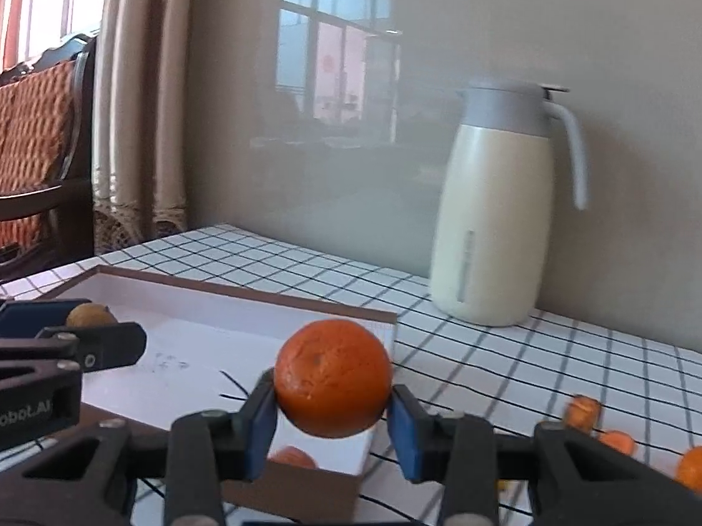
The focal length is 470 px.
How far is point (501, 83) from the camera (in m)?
0.430
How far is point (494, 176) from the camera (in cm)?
45.6
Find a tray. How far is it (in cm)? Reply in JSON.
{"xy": [213, 337], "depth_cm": 43.5}
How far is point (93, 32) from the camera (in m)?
0.915
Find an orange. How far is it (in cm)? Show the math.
Position in the image: (331, 368)
Edge pixels: (273, 378), (391, 378)
Size in pixels = 391 - 273 = 118 px
Real size ~ 3.6 cm
Distance = focal length * real size / size in pixels = 470 * 3.6 / 118 = 14.3 cm
